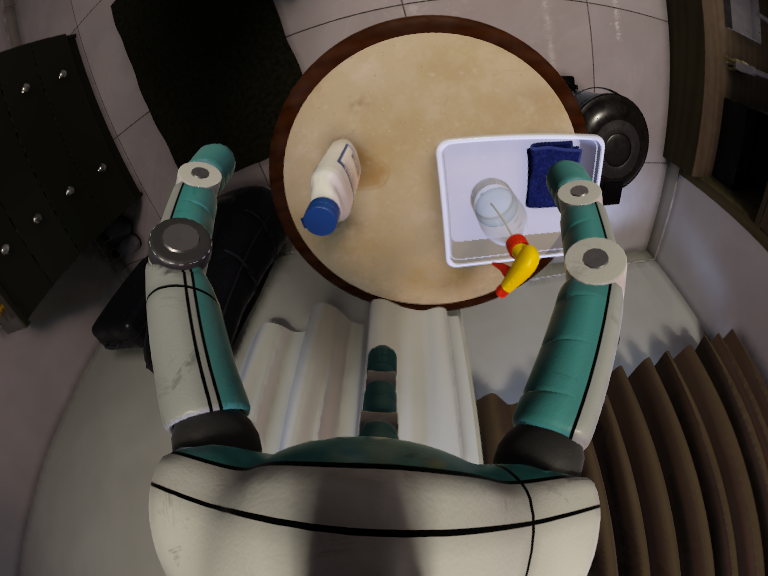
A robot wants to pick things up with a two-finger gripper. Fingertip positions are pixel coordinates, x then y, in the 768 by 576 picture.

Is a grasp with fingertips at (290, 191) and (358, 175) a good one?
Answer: No

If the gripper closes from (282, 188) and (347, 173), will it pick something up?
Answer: No

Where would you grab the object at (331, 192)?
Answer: [[290, 208], [357, 203]]

